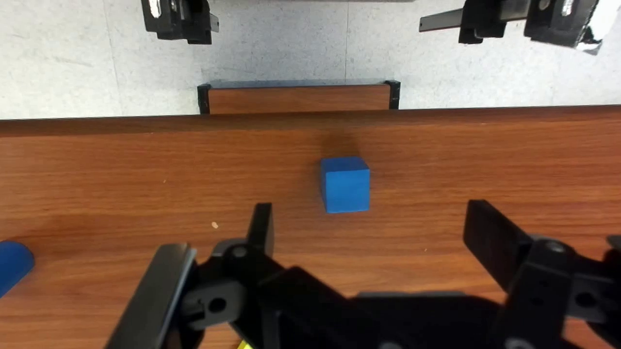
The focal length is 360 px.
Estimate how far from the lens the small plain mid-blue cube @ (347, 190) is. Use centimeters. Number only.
22.5
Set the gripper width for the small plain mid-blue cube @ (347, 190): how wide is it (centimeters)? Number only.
3.1
